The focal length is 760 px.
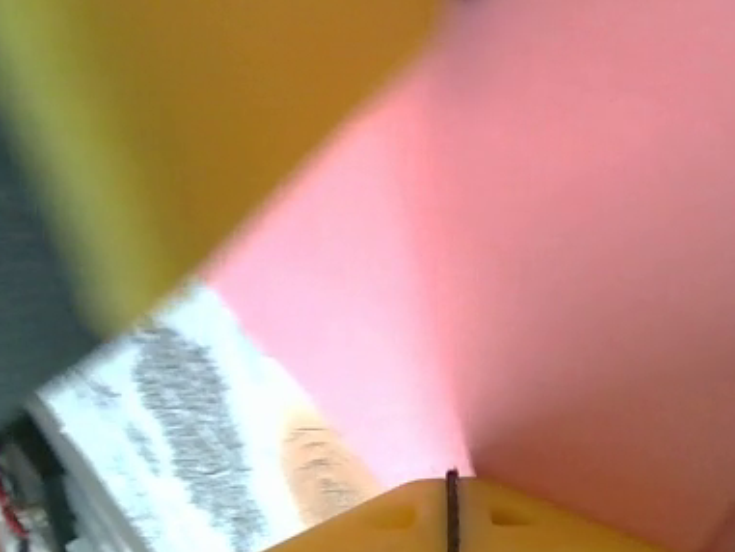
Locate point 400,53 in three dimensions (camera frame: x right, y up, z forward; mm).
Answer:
(3, 18, 61)

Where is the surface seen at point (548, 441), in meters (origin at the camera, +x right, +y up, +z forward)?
(0.021, -0.019, 0.086)

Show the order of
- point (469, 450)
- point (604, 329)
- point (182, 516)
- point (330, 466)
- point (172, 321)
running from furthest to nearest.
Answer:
1. point (182, 516)
2. point (172, 321)
3. point (330, 466)
4. point (469, 450)
5. point (604, 329)

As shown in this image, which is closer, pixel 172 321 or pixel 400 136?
pixel 400 136

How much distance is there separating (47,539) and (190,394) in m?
0.231

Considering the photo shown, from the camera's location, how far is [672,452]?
7.2 centimetres

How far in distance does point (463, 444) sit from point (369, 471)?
2.8 cm

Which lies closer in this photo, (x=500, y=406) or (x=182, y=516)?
(x=500, y=406)

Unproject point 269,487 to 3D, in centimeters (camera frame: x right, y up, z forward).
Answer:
(-1.9, -4.2, 15.7)

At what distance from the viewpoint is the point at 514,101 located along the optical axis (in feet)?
0.235

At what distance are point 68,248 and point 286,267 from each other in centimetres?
7.1

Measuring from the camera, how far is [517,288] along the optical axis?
0.265 ft

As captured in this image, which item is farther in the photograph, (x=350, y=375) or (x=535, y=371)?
(x=350, y=375)

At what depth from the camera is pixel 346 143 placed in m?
0.096

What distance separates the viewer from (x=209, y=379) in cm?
16.2

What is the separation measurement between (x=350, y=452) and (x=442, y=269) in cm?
4.7

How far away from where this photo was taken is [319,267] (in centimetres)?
11.1

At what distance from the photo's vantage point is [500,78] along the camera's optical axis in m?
0.072

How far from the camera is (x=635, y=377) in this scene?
72 millimetres

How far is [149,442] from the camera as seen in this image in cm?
21.5

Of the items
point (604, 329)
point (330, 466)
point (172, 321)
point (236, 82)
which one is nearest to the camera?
point (236, 82)

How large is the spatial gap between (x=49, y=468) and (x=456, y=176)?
11.80 inches

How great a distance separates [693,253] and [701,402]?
0.58 inches
